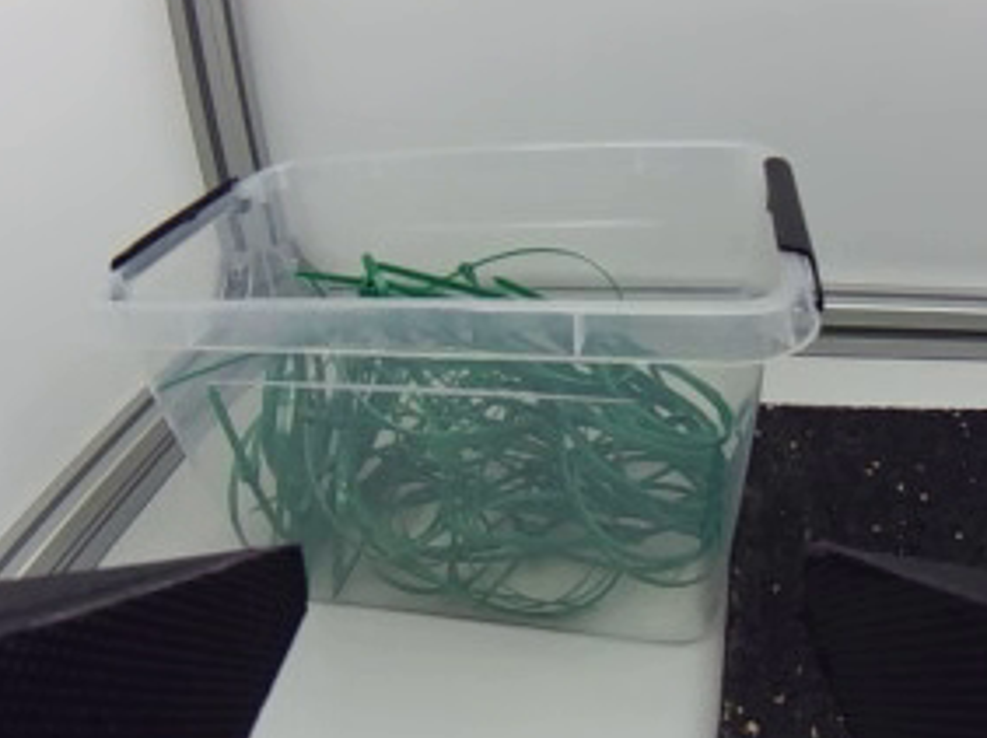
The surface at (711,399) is 14 centimetres above the table.
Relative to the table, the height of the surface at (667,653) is 0 centimetres.
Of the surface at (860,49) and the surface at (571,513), the surface at (860,49) is higher.
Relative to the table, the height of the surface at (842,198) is 10 centimetres.
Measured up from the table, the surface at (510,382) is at 15 centimetres.
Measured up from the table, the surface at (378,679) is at 0 centimetres.
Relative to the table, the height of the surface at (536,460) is 11 centimetres.
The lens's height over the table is 28 centimetres.
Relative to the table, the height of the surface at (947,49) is 21 centimetres.
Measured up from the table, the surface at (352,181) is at 16 centimetres.
